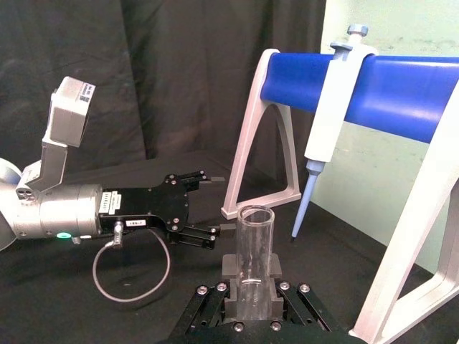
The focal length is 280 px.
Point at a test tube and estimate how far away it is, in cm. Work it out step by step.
Position in the image: (255, 218)
Opposite edges: (237, 263), (269, 263)
Size in pixels = 269 - 237 = 32 px
Real size ≈ 1.6 cm
Distance from the camera = focal length · real size / size in pixels = 280 · 1.6 / 32 = 14.0 cm
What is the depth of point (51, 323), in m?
0.31
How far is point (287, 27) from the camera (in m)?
0.74
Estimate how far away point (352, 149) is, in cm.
79.6
